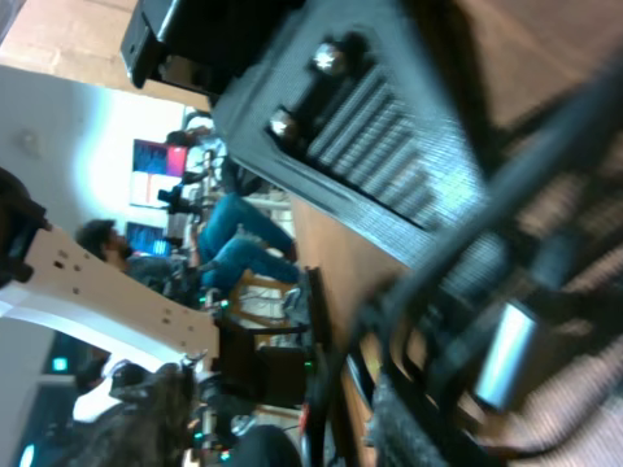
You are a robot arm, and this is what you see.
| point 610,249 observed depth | 3.1 inches |
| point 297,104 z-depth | 4.3 inches |
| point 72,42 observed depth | 27.9 inches |
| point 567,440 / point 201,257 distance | 80.9 inches |
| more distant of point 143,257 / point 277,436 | Point 143,257 |
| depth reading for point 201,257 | 84.6 inches |
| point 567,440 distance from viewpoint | 8.5 inches |
